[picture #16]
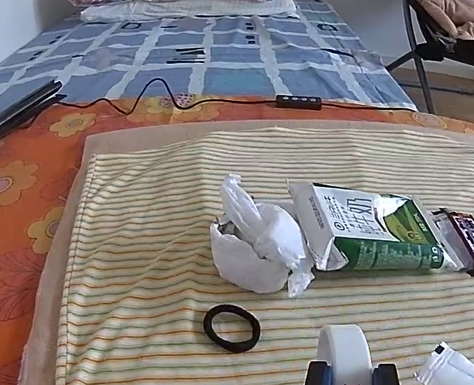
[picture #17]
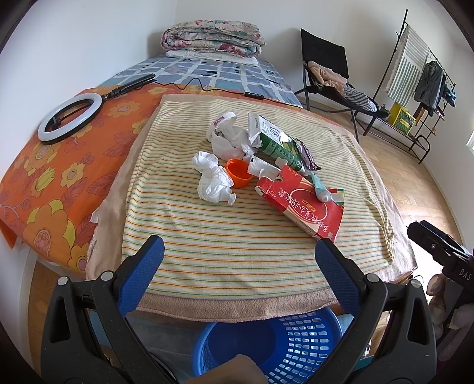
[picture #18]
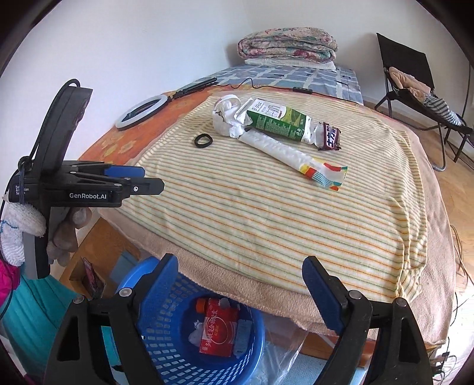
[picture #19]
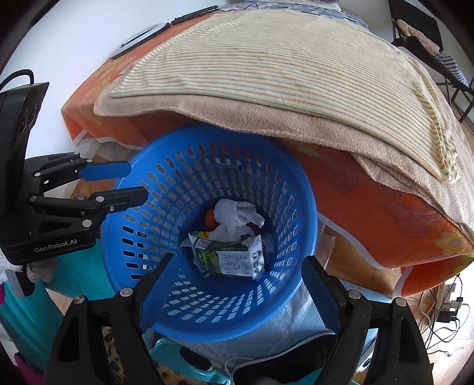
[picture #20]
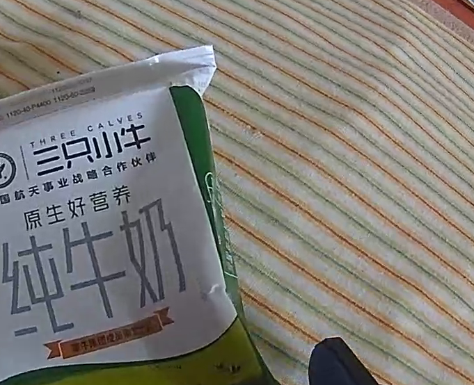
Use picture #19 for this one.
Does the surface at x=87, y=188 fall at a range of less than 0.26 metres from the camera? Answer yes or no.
no
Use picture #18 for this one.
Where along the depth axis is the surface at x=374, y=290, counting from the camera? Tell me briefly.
Close to 0.143 metres.
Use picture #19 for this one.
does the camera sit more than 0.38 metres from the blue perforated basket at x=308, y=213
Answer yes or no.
no
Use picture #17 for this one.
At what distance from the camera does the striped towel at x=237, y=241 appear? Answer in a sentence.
The depth is 0.238 metres.
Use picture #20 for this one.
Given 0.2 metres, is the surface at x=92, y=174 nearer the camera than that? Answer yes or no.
yes
